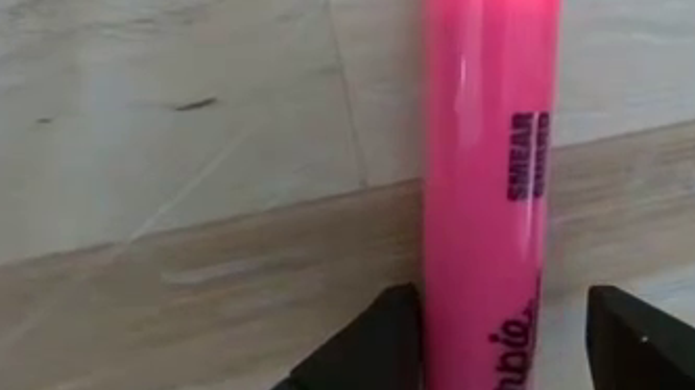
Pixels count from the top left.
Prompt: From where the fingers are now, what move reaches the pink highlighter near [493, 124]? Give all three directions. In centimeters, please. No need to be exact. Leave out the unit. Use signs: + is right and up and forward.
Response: 0, 3, -1

